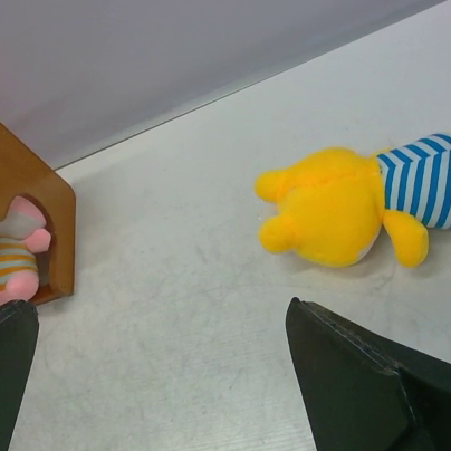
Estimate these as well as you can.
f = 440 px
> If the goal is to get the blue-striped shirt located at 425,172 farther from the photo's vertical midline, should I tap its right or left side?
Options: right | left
left
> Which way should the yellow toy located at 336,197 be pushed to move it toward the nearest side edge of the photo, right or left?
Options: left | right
right
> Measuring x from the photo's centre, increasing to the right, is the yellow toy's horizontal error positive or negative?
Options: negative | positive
positive
